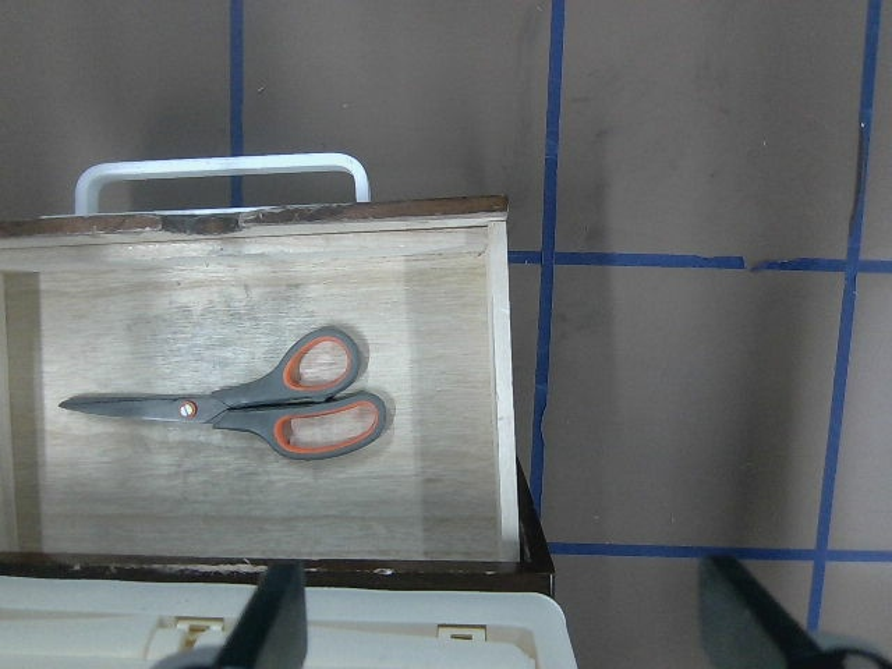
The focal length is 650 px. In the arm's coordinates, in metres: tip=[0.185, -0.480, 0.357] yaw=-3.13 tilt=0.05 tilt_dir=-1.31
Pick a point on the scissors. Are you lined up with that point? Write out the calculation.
Scissors: pixel (286, 407)
Where the gripper would land: (474, 403)
Offset right in the picture ≈ -0.115 m
Offset up in the picture ≈ 0.000 m
Picture right, in the arm's axes = (cos(yaw), sin(yaw)) = (cos(-3.13), sin(-3.13)) = (-1.000, -0.012)
Picture up, in the arm's axes = (-sin(yaw), cos(yaw)) = (0.012, -1.000)
Move = offset right × picture right + offset up × picture up = -0.115 × (-1.000, -0.012) + 0.000 × (0.012, -1.000) = (0.115, 0.001) m
New position = tip + move = (0.185, -0.480) + (0.115, 0.001) = (0.300, -0.479) m
Distance to move = √(0.115² + 0.001²) = 0.115 m
Lined up (within 0.02 m)? 0.115 ≥ 0.02, so no
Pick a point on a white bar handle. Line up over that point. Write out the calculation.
White bar handle: pixel (289, 163)
Where the gripper would land: (474, 403)
Offset right in the picture ≈ -0.113 m
Offset up in the picture ≈ 0.152 m
Picture right, in the arm's axes = (cos(yaw), sin(yaw)) = (cos(-3.13), sin(-3.13)) = (-1.000, -0.012)
Picture up, in the arm's axes = (-sin(yaw), cos(yaw)) = (0.012, -1.000)
Move = offset right × picture right + offset up × picture up = -0.113 × (-1.000, -0.012) + 0.152 × (0.012, -1.000) = (0.115, -0.151) m
New position = tip + move = (0.185, -0.480) + (0.115, -0.151) = (0.300, -0.631) m
Distance to move = √(0.115² + (-0.151)²) = 0.190 m
Lined up already (within 0.02 m)? 0.190 ≥ 0.02, so no
